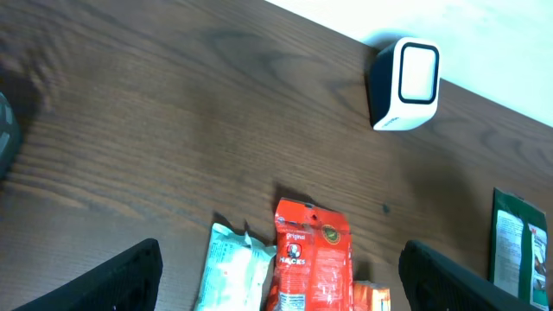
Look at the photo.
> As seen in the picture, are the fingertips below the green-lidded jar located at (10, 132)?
Yes.
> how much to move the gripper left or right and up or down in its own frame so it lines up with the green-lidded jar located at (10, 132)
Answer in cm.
Left: 26.5cm / down: 2.8cm.
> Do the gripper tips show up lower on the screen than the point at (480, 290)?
No.
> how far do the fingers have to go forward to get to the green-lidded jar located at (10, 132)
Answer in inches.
7.4in.
